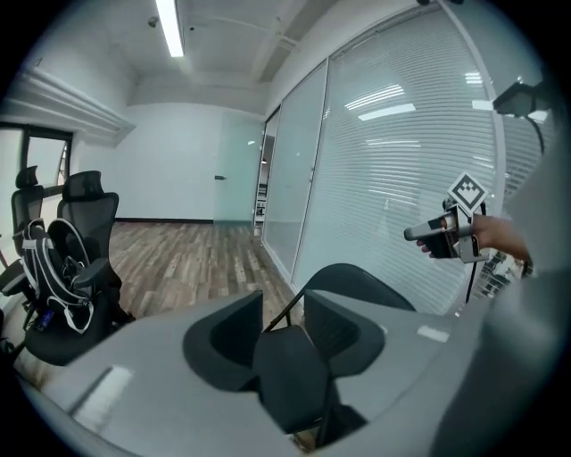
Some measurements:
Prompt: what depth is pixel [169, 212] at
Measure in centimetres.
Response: I'd say 208.3 cm.

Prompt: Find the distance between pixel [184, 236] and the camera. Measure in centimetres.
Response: I'd estimate 181.6 cm.

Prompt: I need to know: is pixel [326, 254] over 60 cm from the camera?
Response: yes

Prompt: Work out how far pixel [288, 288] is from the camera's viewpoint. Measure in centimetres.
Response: Its depth is about 127.2 cm.

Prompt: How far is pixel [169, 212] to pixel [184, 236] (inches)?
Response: My estimate is 30.5 in.

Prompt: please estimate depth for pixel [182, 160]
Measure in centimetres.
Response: Maybe 188.4 cm.

